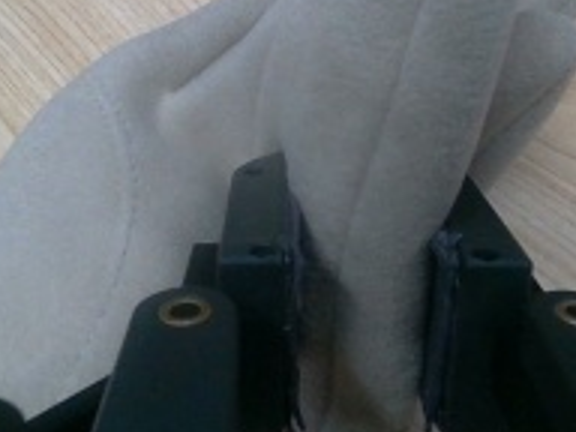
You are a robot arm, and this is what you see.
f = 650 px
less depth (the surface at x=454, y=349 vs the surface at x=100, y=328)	The surface at x=454, y=349.
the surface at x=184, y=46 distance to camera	149 mm.
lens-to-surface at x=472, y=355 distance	77 mm.
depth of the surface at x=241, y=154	125 mm.
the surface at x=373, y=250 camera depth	85 mm.
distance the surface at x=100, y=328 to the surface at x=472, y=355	58 mm.
